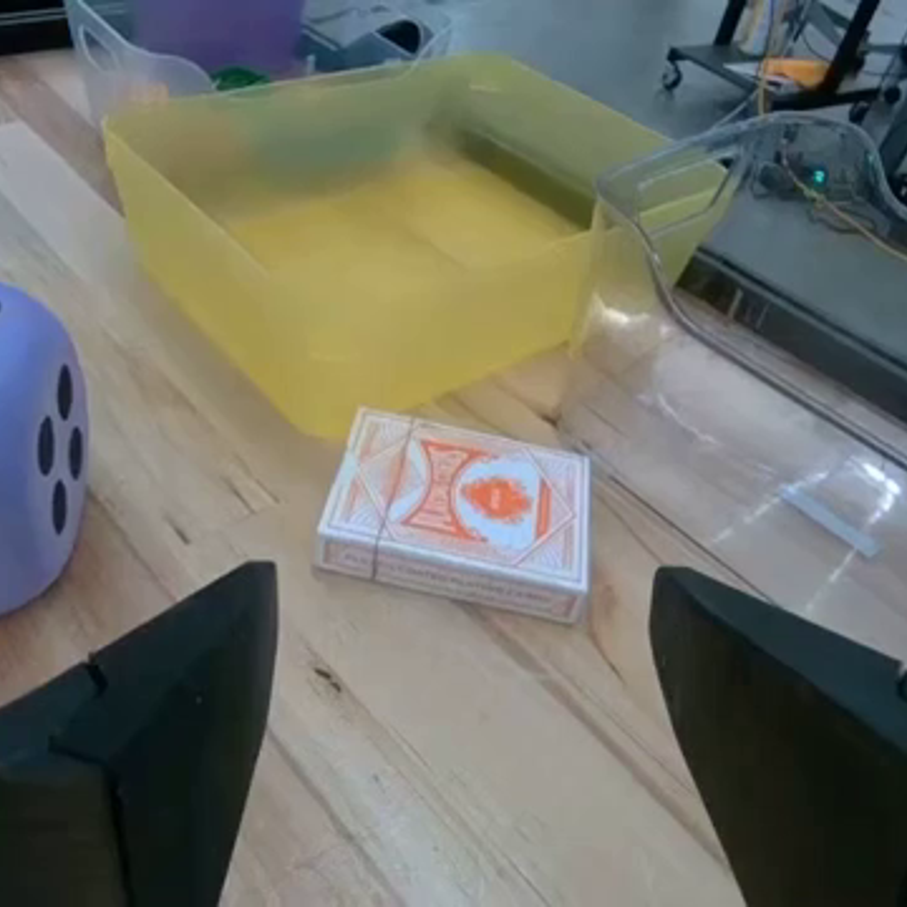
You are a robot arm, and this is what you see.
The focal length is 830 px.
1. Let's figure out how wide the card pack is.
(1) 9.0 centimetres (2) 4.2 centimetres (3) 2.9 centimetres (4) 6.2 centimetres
1
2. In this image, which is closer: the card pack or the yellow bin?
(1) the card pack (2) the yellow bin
1
